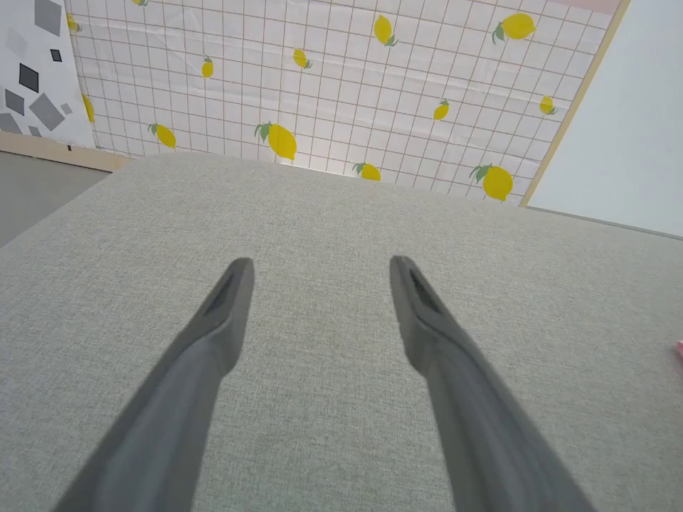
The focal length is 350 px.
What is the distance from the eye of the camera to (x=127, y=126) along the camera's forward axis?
90.7 centimetres

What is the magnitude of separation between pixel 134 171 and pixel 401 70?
0.65 metres

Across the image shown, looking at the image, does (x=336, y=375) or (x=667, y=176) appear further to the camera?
(x=667, y=176)

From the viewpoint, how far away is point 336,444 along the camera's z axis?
0.18 m

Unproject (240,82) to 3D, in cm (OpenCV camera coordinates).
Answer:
(-25.0, -43.3, 82.5)

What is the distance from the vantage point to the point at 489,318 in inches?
10.43

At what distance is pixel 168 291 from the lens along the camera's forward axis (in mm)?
235

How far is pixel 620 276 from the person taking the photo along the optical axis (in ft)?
1.14

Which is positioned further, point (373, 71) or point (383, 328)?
point (373, 71)

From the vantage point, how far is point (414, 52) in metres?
0.77

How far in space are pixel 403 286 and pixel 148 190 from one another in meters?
0.34

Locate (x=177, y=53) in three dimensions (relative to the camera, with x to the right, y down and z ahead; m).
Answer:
(-0.400, -0.498, 0.789)

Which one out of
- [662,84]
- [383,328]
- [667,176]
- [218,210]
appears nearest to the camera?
[383,328]

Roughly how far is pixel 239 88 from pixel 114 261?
2.385ft

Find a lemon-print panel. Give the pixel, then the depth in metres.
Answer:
(316, 85), 0.822 metres

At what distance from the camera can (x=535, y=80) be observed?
2.599ft

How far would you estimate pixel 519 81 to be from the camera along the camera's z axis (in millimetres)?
797

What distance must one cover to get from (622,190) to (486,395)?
1.35m
